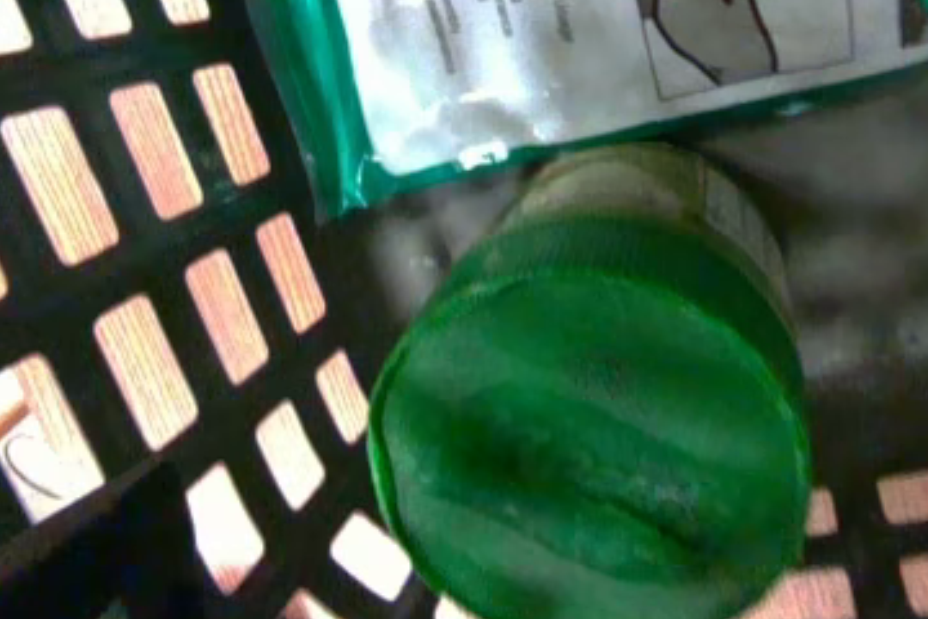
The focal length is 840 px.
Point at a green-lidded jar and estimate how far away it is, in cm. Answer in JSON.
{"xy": [589, 444], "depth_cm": 12.2}
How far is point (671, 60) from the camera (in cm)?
16.7
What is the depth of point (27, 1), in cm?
14.0
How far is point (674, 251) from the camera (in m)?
0.124
